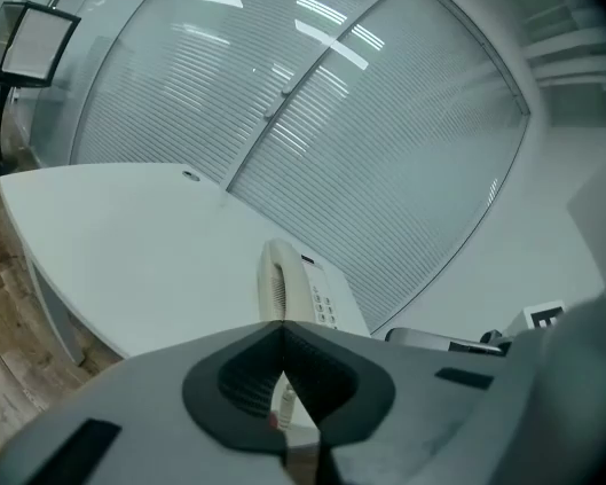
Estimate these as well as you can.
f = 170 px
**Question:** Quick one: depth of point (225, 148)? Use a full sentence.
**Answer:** Looking through the camera, point (225, 148) is about 55.7 centimeters away.

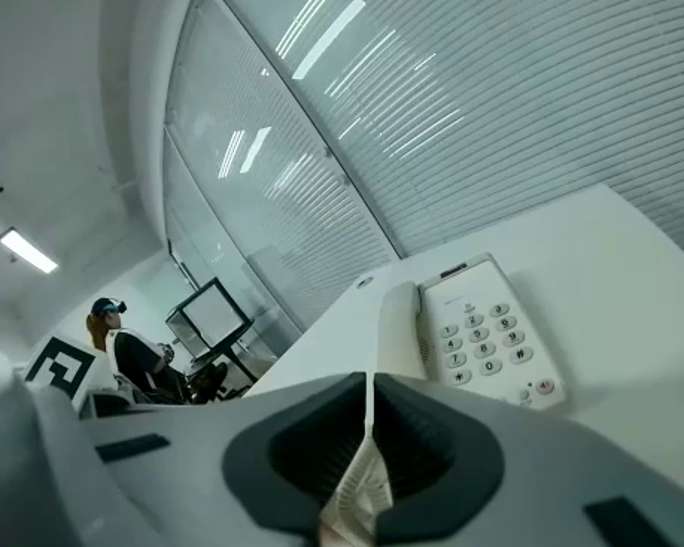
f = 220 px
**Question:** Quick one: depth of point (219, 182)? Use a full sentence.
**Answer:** Looking through the camera, point (219, 182) is about 120.4 centimeters away.

